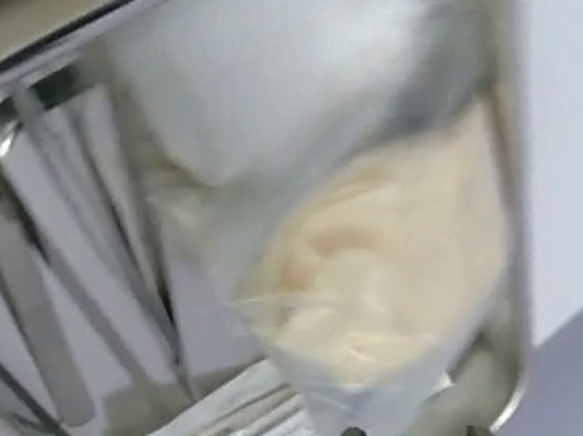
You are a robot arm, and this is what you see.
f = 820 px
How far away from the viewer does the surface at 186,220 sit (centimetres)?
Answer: 19.9 centimetres
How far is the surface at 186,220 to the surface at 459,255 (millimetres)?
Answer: 74 millimetres
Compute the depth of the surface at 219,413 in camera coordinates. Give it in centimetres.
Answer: 27.3 centimetres
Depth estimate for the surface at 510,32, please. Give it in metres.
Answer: 0.209 metres
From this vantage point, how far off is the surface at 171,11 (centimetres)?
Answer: 17.3 centimetres
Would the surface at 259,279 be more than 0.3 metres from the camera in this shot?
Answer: no
